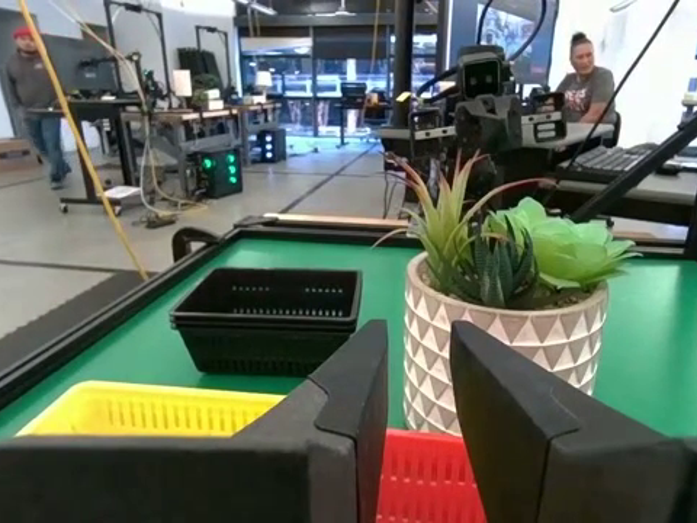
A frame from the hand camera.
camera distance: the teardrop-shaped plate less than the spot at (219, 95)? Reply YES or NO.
This image doesn't seem to have a teardrop-shaped plate in it.
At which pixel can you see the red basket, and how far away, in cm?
(414, 480), 24.2 centimeters
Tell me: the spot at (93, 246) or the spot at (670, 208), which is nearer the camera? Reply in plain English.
Checking the spot at (93, 246) against the spot at (670, 208), the one with less depth is the spot at (670, 208).
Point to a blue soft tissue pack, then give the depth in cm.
The camera can't see the blue soft tissue pack from here.
